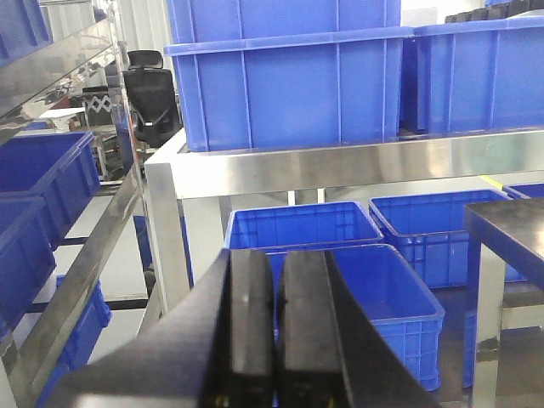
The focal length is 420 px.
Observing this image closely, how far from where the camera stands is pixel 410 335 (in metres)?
0.756

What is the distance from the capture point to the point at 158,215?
59.9 centimetres

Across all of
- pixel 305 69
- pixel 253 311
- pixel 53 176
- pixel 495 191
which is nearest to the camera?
pixel 253 311

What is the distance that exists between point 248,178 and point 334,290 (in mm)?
494

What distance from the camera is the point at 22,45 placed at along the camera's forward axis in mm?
979

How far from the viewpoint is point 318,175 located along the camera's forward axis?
586mm

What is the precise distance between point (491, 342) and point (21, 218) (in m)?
0.809

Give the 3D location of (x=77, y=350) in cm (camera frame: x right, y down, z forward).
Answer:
(-46.7, 41.7, 106.6)

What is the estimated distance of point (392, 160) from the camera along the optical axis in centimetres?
58.2

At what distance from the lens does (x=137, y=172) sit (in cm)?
126.6

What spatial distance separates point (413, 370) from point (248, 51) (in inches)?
25.28

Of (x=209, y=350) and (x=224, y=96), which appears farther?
(x=224, y=96)

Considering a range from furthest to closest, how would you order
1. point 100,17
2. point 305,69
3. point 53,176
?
1. point 100,17
2. point 53,176
3. point 305,69

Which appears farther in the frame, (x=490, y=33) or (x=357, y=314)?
(x=490, y=33)

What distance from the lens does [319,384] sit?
0.234 ft

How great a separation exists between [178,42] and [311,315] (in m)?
0.560

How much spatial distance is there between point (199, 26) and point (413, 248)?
801 mm

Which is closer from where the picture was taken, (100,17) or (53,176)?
(53,176)

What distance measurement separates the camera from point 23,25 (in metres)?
0.992

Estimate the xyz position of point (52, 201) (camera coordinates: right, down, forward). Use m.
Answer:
(-0.463, 0.035, 0.928)

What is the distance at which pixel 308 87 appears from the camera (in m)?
0.601

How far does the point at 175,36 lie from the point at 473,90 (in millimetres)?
436

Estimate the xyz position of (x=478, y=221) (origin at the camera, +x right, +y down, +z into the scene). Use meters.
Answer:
(0.288, 0.049, 0.569)
